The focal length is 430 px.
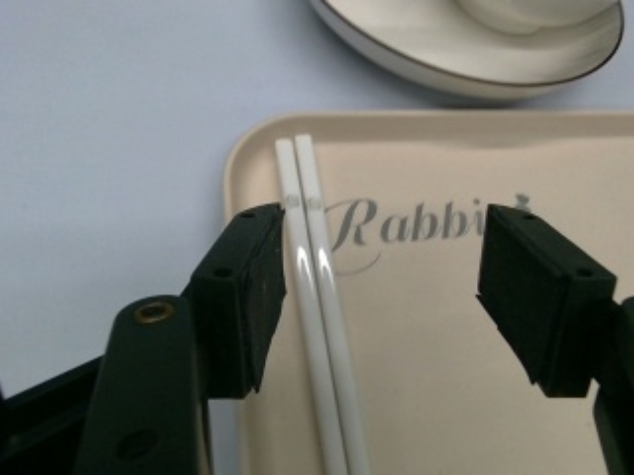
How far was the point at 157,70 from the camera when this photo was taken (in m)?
0.20

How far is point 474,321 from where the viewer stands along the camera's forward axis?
0.16 metres

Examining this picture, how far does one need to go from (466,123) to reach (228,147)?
10.6 cm

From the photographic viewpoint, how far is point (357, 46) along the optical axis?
0.19m

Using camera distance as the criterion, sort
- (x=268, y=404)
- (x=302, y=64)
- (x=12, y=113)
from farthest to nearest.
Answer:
(x=302, y=64)
(x=12, y=113)
(x=268, y=404)

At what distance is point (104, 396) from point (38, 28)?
0.21 m

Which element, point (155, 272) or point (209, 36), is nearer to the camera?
point (155, 272)

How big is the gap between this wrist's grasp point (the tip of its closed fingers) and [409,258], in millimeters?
58

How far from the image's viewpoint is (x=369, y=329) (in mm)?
152

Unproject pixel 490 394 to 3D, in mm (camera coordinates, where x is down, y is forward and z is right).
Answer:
(55, 144, 60)

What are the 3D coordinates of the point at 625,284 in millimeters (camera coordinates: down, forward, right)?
(20, 171, 131)

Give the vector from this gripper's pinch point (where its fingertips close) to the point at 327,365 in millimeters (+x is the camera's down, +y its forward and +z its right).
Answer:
(41, 34, -16)

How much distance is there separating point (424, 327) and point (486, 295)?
5.2 cm

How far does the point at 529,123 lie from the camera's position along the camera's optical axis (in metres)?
0.20

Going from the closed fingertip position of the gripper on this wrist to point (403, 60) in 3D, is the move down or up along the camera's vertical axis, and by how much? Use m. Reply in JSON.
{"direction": "up", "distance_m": 0.077}

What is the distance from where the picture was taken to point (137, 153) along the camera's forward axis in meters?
0.18

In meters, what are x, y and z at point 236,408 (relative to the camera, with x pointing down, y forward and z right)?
(0.051, 0.131, -0.024)

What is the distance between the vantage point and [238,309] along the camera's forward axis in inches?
3.00

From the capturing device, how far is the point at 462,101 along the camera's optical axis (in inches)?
8.39

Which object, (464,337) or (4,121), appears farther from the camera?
(4,121)

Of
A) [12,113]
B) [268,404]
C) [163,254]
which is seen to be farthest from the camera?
[12,113]

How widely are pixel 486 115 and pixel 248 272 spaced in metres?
0.15

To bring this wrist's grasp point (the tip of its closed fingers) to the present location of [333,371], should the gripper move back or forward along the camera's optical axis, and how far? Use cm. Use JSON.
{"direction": "forward", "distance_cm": 3.4}

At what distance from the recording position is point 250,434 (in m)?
0.13

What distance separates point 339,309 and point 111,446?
106 millimetres

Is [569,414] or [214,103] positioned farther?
[214,103]

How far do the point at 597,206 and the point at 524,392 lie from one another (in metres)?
0.10
